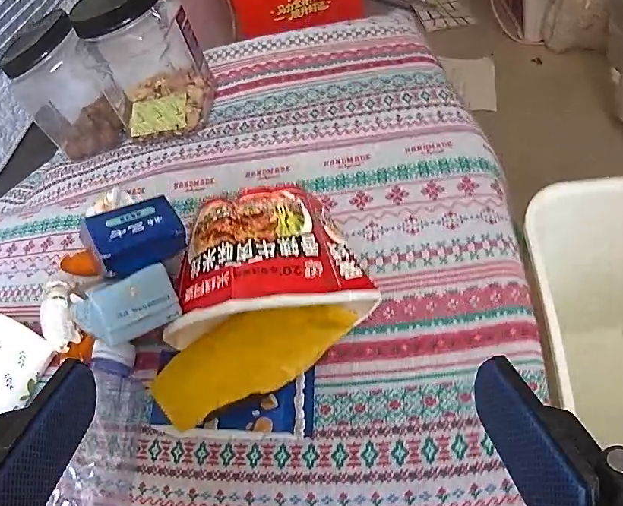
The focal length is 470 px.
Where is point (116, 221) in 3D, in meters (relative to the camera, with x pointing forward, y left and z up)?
(0.265, 0.117, 0.018)

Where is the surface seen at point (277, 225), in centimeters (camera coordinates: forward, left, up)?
(28.5, 2.1, 1.7)

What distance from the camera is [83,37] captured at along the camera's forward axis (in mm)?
353

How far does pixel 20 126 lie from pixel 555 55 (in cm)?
103.7

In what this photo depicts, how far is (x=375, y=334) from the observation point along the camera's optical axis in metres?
0.304

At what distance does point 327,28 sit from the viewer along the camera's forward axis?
1.680 ft

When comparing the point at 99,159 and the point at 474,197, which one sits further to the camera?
the point at 99,159

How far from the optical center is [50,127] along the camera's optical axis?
0.445 m

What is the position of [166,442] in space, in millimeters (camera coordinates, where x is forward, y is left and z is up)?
(288, 96, -129)

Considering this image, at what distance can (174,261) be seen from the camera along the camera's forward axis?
29.3 cm

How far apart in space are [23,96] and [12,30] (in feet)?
1.287

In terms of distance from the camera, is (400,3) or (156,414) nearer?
(156,414)

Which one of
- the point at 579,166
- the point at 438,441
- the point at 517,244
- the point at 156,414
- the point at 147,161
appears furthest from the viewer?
the point at 579,166

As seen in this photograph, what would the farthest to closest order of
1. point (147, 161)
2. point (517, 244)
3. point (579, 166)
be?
1. point (579, 166)
2. point (147, 161)
3. point (517, 244)

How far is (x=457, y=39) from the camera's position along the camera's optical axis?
0.902m

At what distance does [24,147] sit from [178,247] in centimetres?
61.8

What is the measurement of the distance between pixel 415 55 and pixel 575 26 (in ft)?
1.798

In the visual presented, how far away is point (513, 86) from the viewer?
2.584 ft

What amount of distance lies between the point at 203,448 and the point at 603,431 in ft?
1.334

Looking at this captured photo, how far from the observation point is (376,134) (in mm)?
405

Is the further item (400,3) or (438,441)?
(400,3)

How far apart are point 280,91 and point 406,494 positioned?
0.394 meters

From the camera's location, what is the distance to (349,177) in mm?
386
